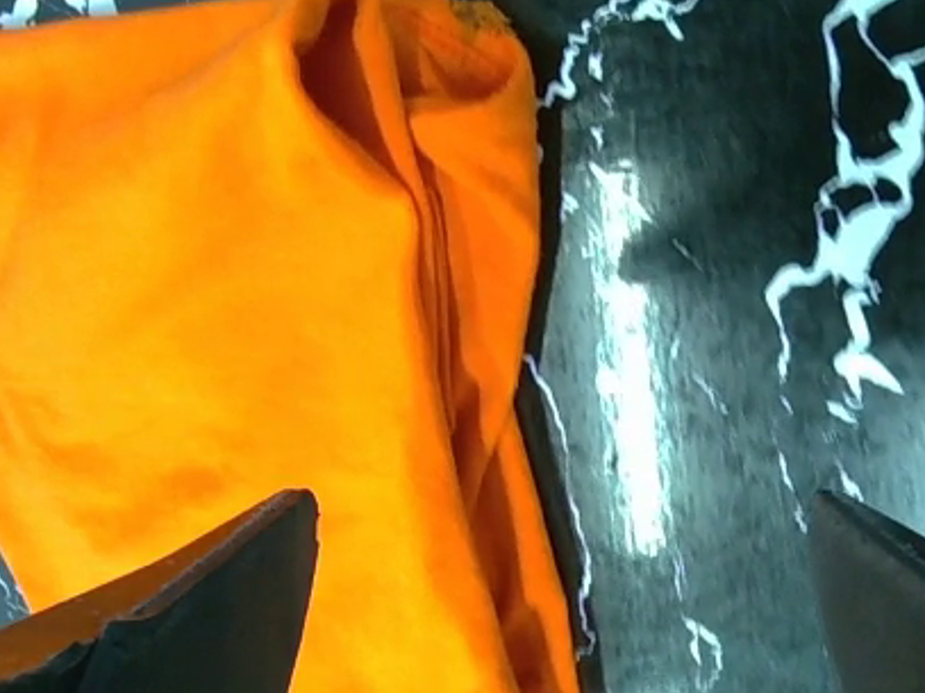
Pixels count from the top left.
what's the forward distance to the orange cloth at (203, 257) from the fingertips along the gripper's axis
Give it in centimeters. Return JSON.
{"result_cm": 7.0}
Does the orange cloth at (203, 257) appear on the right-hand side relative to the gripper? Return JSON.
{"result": false}
